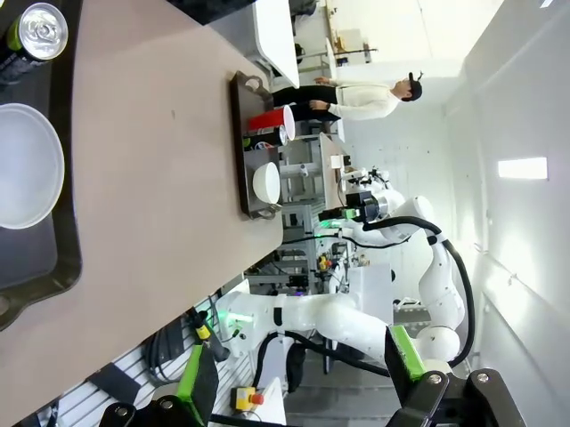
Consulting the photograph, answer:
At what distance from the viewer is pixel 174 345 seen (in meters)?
0.696

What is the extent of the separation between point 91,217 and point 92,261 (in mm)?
60

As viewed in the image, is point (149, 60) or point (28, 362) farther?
point (149, 60)

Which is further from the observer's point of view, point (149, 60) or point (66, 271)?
point (149, 60)

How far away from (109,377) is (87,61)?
54.1 cm

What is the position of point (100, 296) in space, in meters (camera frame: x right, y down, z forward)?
(-0.250, 0.108, 0.400)

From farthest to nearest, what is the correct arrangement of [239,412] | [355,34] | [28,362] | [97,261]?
1. [355,34]
2. [239,412]
3. [97,261]
4. [28,362]

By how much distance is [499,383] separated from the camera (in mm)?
76

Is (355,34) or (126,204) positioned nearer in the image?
(126,204)

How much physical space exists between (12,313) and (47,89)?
0.259 meters

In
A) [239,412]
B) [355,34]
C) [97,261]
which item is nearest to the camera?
[97,261]

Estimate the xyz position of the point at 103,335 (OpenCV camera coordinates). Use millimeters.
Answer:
(-249, 165, 397)

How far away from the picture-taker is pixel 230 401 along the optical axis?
38.18 inches

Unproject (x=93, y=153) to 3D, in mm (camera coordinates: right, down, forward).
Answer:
(-256, -93, 392)

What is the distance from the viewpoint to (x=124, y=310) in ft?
1.457

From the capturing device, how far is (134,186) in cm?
48.0

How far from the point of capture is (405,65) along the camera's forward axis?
11.692ft

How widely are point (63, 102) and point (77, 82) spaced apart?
0.070m

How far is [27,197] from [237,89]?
63.5 centimetres

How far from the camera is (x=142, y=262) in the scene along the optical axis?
495 mm

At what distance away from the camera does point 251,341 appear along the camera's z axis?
989 millimetres

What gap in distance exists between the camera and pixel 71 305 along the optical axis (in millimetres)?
348

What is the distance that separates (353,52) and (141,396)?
4.084m
